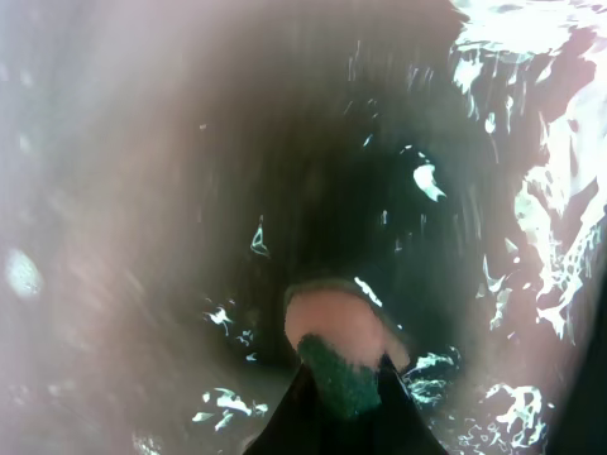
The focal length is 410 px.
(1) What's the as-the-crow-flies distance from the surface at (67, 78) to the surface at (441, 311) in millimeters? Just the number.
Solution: 102
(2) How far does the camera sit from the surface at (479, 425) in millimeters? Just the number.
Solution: 90
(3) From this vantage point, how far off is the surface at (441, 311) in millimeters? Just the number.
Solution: 87
